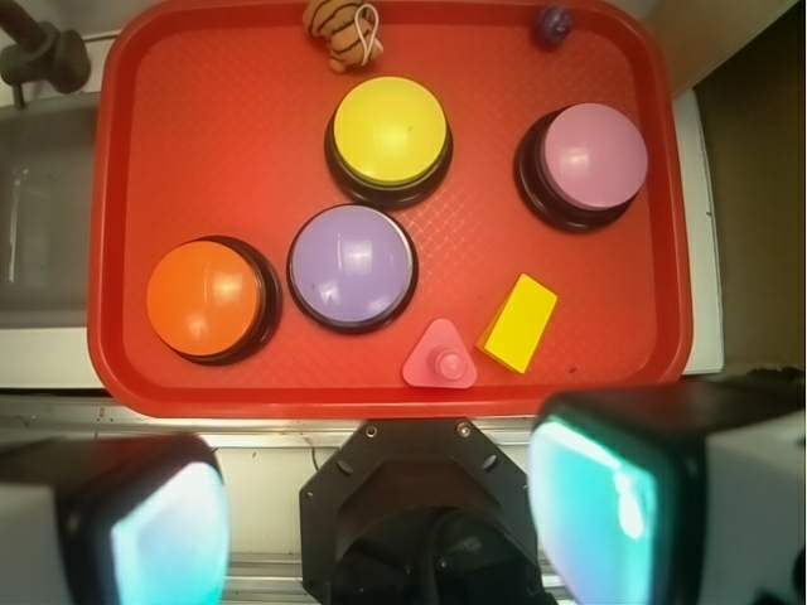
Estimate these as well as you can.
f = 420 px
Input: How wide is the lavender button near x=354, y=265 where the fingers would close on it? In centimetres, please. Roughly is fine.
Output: Around 7 centimetres.
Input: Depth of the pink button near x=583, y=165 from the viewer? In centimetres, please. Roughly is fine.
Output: Around 26 centimetres.
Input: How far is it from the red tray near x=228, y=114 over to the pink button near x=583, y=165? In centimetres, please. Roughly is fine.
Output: Around 24 centimetres.
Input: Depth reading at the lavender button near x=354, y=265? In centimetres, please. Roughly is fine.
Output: Around 25 centimetres.
